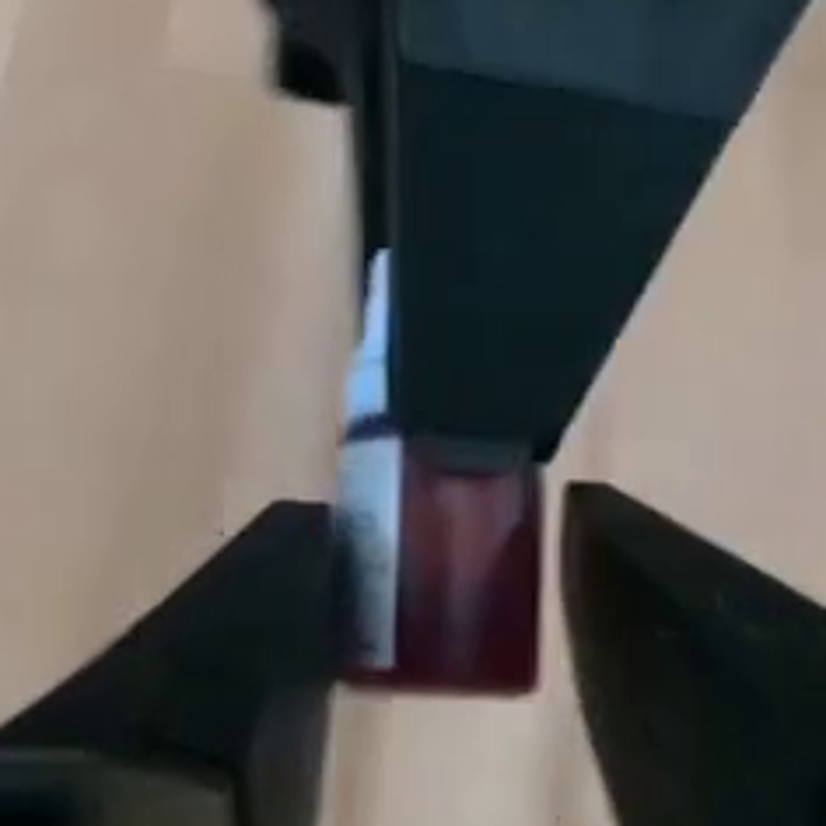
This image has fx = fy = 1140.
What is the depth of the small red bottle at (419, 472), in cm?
9.3
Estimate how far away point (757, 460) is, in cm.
28.0
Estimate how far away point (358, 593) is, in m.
0.09
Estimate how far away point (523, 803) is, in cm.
24.7
